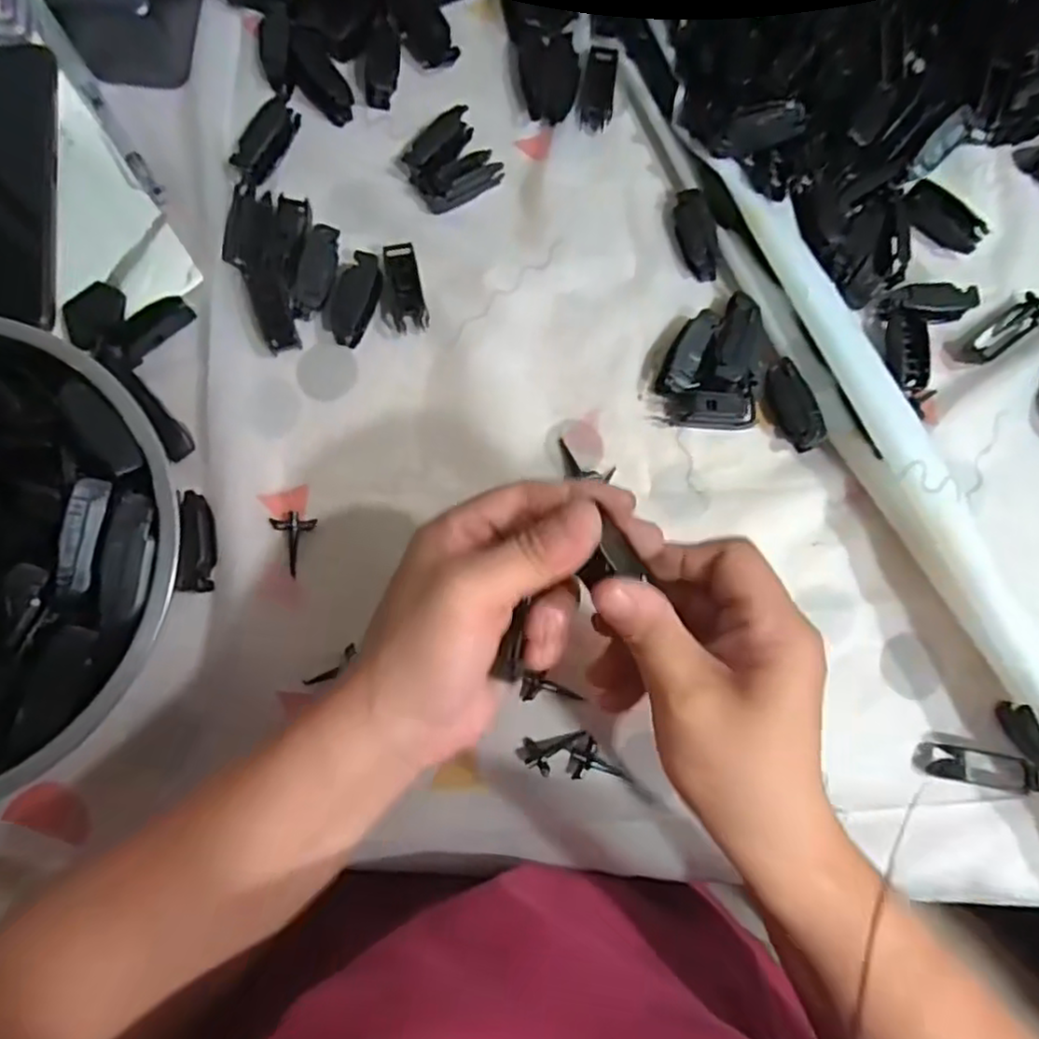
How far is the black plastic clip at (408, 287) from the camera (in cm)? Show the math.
Edges: (398, 244), (415, 328)
Real size ≈ 4.6 cm
Size in pixels = √((415 − 398)² + (328 − 244)²) = 86 px
Focal length ≈ 670 px
Distance = focal length × real size ÷ size in pixels = 670 × 4.6 ÷ 86 = 35.8 cm
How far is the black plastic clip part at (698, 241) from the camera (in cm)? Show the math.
Edges: (684, 189), (708, 282)
Real size ≈ 5.3 cm
Size in pixels = √((708 − 684)² + (282 − 189)²) = 96 px
Distance = focal length × real size ÷ size in pixels = 670 × 5.3 ÷ 96 = 37.0 cm
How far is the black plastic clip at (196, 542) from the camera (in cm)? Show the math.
Edges: (198, 493), (194, 593)
Real size ≈ 4.8 cm
Size in pixels = √((198 − 194)² + (593 − 493)²) = 100 px
Distance = focal length × real size ÷ size in pixels = 670 × 4.8 ÷ 100 = 32.2 cm
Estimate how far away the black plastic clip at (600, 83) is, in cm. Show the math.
Edges: (603, 46), (591, 132)
Real size ≈ 5.0 cm
Size in pixels = √((603 − 591)² + (132 − 46)²) = 87 px
Distance = focal length × real size ÷ size in pixels = 670 × 5.0 ÷ 87 = 38.5 cm
